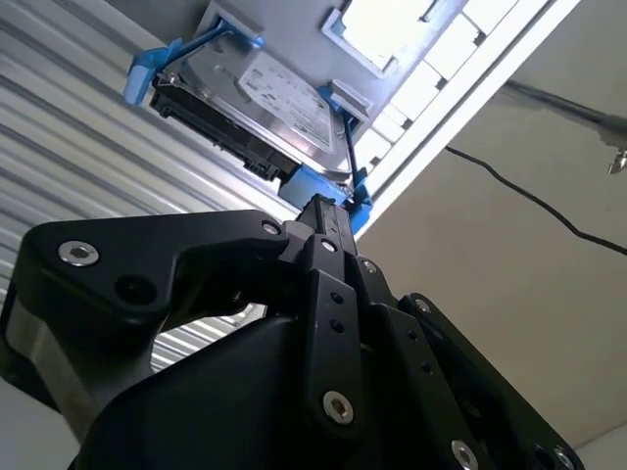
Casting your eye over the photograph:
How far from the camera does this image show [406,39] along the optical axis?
27.2 cm

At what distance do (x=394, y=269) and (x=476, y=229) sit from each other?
1.053 feet

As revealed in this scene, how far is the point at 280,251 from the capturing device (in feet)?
0.36

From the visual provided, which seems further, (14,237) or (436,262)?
(436,262)

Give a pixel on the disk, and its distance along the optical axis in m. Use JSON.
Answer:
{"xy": [265, 93], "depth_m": 0.202}

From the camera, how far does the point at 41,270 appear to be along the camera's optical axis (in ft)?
0.21

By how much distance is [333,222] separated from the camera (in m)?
0.15

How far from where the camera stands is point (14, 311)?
0.236 ft

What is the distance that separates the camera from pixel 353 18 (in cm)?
26.6

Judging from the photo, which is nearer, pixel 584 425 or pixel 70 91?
pixel 70 91

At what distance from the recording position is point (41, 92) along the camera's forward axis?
0.31 m

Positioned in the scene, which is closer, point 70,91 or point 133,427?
point 133,427

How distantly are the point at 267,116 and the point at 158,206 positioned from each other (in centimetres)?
22.4

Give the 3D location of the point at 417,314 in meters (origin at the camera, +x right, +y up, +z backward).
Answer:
(0.030, -0.023, -0.111)

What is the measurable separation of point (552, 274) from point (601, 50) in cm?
77.6

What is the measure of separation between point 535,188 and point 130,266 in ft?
4.68

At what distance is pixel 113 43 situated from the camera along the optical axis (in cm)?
28.9

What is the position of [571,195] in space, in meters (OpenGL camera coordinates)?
(0.864, 0.125, -1.276)
